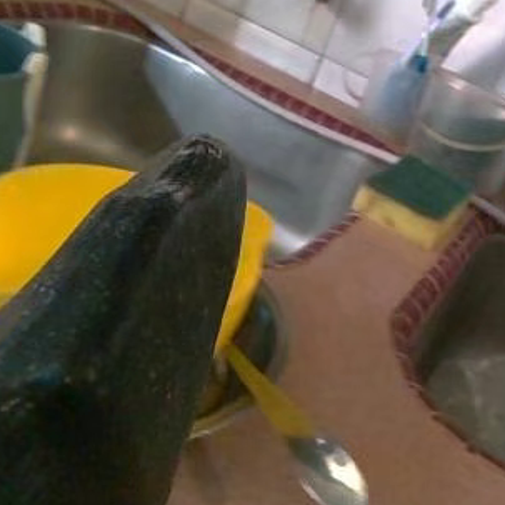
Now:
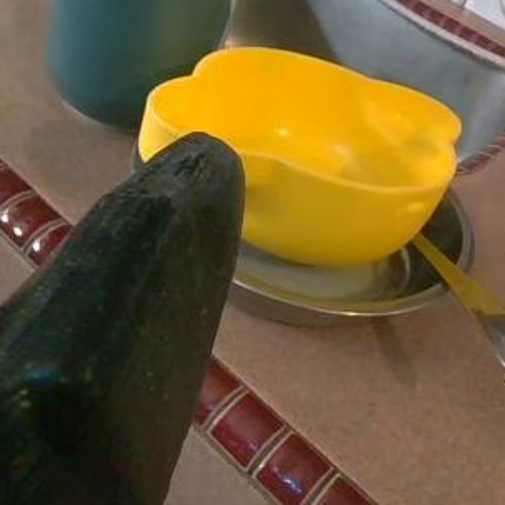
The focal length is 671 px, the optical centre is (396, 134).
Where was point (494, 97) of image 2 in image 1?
[343, 175]
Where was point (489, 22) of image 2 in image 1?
[337, 100]
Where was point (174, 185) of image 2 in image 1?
on the gripper
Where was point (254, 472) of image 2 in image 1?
out of view
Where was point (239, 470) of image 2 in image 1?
out of view
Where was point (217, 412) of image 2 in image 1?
out of view
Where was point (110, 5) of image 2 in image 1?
out of view
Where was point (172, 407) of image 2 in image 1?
on the gripper
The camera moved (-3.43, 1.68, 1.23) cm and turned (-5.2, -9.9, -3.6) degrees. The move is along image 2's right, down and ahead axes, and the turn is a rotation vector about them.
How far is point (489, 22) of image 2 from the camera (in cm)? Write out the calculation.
Match in image 1: (337, 100)
Lens distortion: small
Corrected for the turn = (337, 100) rotated by (5.2, 9.9, 3.6) degrees = (457, 38)
Parallax in x = 457 - 489 = -32 px
Pixels from centre = 457 - 396 = 61 px
Depth = (focal length * move right - pixels from centre * move ahead) / parallax = (671 * (-3.43) - 61 * 1.23) / (-32) = (-2301.53 - 75.03) / (-32) = -2376.56 / (-32) = 74.3 cm
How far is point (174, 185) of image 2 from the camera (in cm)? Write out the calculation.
Match in image 1: it moves with the camera, so can't triangulate
Depth ≈ 7.8 cm
